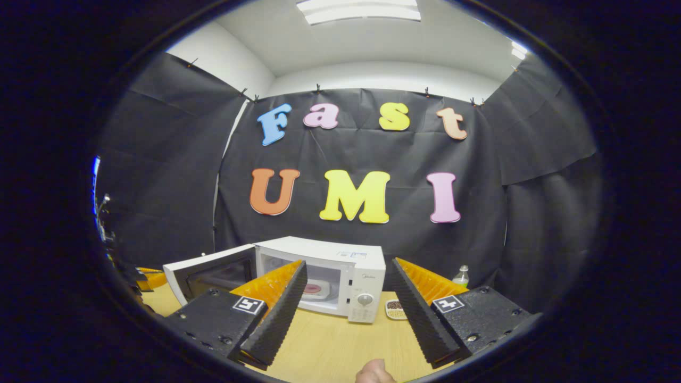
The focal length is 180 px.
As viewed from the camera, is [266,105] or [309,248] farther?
[266,105]

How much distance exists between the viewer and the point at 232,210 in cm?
88.6

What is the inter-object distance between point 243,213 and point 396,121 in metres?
1.11

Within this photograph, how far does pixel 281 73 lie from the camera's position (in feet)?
5.59

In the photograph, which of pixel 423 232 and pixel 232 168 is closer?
pixel 423 232

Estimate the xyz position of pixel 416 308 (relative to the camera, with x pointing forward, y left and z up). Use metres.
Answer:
(0.073, -0.045, -0.077)

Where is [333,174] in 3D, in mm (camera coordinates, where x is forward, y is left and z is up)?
(905, 42, 119)

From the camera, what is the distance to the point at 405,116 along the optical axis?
0.91m

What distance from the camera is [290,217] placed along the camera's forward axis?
868mm

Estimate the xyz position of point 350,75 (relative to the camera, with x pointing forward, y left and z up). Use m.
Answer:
(1.410, -0.104, 1.446)

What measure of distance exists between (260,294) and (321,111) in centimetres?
115.2

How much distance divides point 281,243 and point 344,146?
67.0 centimetres

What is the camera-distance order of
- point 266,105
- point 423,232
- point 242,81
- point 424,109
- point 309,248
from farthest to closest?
point 242,81 → point 266,105 → point 424,109 → point 423,232 → point 309,248

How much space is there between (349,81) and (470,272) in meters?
2.07

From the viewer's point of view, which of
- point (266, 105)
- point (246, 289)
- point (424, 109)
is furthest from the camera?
point (266, 105)

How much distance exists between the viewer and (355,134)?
0.94 metres

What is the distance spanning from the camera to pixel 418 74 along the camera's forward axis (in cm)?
108.7

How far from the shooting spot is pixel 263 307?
6.2 centimetres

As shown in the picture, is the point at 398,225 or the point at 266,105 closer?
the point at 398,225

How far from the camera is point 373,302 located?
0.37 m

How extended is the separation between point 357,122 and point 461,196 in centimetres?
77.9

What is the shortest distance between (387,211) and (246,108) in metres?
1.32

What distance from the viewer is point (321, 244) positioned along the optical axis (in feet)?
2.16
